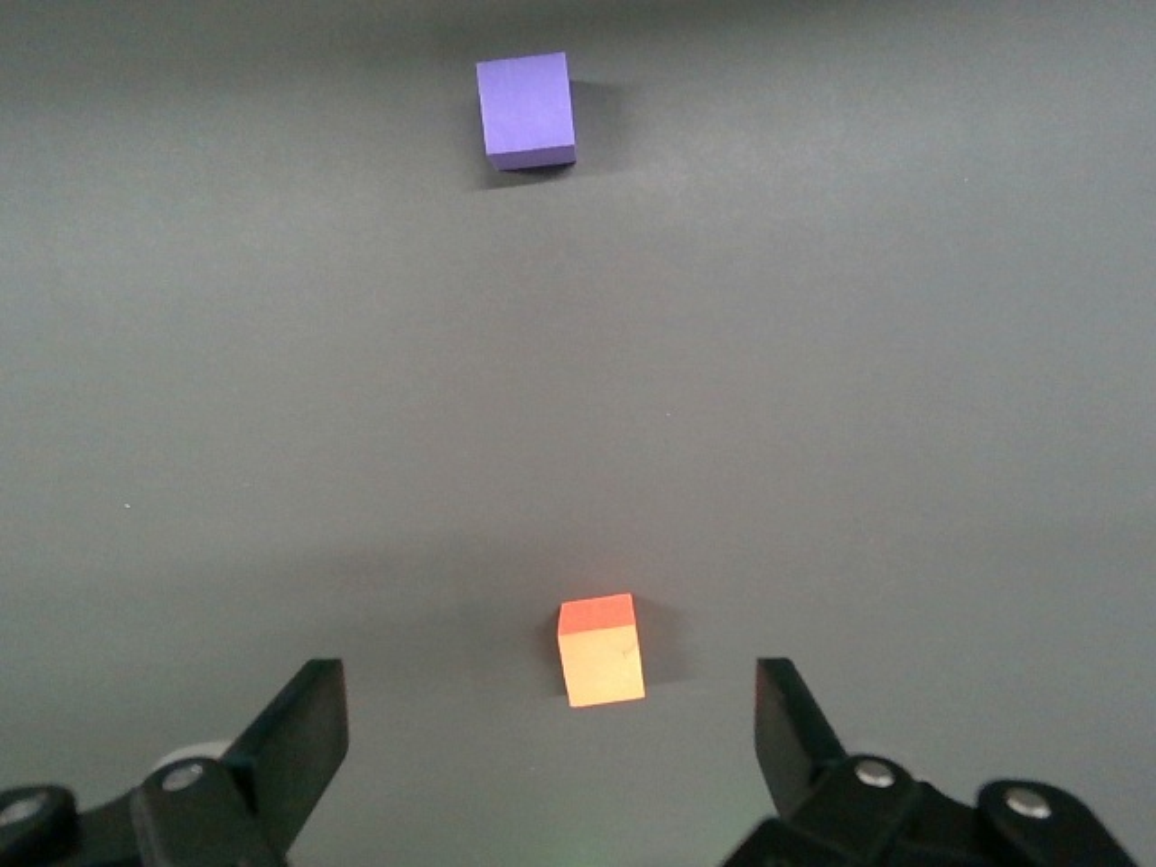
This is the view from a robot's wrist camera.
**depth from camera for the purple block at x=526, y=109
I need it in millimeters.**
Around 475 mm

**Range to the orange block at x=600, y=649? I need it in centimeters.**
Around 54.6 cm

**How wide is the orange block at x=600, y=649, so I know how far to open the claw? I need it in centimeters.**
Around 6.4 cm

